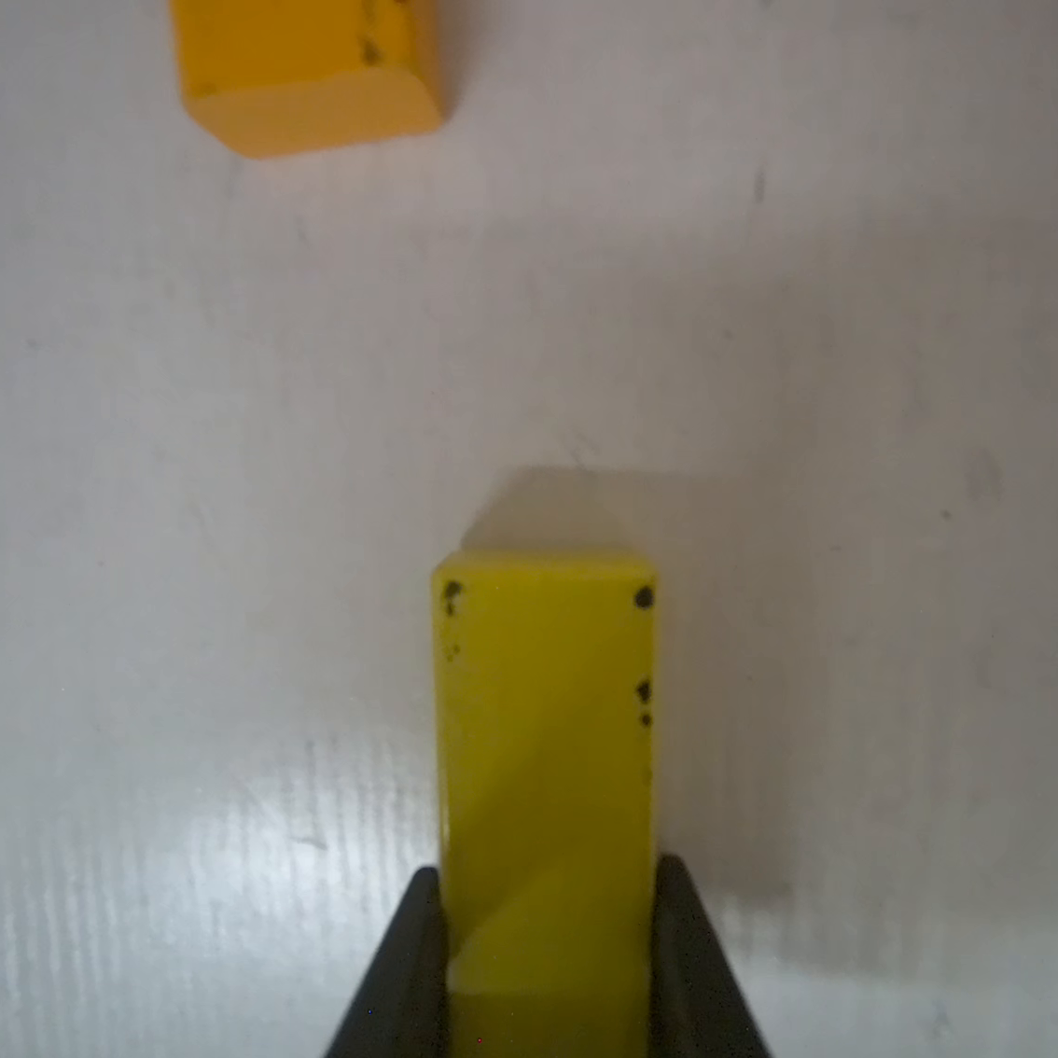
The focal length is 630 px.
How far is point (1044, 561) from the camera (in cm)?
8.8
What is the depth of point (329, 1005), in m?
0.106
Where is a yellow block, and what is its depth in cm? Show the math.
Location: (565, 996)
Opposite edges: (442, 835), (652, 835)
Span in the image = 652 - 442 = 210 px
Actual span: about 2.6 cm
Depth = focal length * actual span / span in the image = 630 * 2.6 / 210 = 7.8 cm
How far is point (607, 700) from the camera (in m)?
0.074
